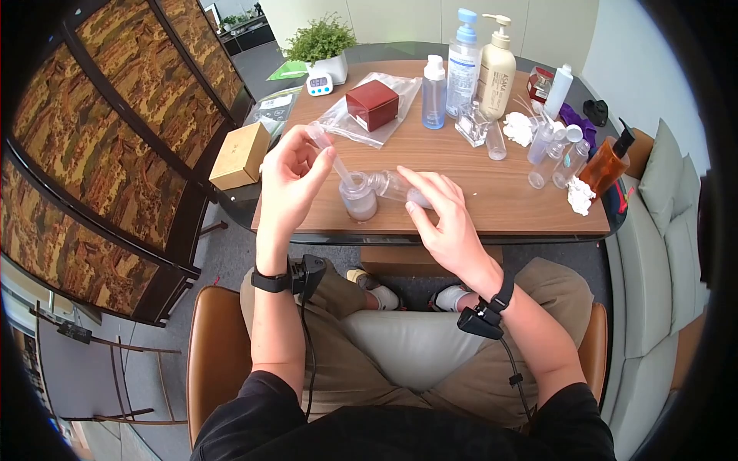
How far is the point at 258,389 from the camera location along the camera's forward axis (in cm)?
24.8

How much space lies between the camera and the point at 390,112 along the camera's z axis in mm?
442

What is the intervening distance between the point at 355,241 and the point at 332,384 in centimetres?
31.8

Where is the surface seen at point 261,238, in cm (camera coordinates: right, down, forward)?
(-12.0, 1.1, 28.1)

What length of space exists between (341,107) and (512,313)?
542mm

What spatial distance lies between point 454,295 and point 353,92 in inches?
26.32

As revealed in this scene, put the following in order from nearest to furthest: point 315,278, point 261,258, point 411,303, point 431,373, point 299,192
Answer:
point 299,192, point 261,258, point 315,278, point 431,373, point 411,303

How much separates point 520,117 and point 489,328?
444 mm

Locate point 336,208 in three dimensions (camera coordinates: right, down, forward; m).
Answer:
(-0.033, -0.036, 0.396)

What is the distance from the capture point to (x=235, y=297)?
1.517 ft

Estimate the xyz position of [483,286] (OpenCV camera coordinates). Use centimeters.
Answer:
(17.0, 7.5, 27.6)

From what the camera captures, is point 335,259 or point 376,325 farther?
point 335,259

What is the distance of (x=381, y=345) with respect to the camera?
542 millimetres

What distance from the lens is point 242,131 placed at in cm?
50.9

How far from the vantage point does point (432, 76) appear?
33.7 cm

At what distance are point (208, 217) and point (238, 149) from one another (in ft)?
3.46

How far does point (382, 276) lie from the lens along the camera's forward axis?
980 mm

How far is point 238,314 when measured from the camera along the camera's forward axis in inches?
17.69

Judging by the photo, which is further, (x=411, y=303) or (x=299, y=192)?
(x=411, y=303)

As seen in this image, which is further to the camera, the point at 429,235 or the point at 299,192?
the point at 429,235

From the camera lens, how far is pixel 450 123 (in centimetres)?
44.8

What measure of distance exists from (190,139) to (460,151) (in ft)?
4.67

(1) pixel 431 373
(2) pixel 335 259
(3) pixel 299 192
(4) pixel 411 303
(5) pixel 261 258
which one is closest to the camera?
(3) pixel 299 192
